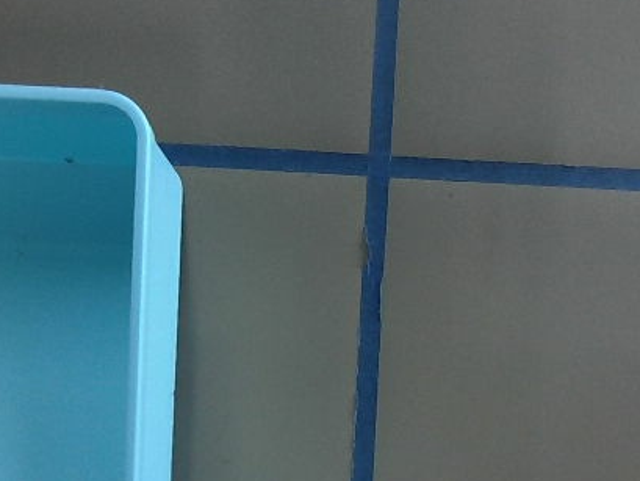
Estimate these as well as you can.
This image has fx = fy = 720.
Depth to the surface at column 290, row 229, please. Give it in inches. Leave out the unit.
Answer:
13.2
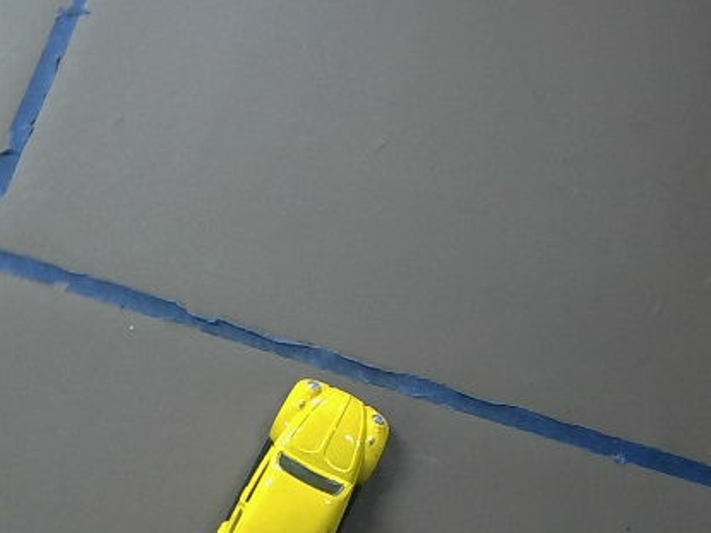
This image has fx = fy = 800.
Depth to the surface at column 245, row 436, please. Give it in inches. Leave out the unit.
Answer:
14.2
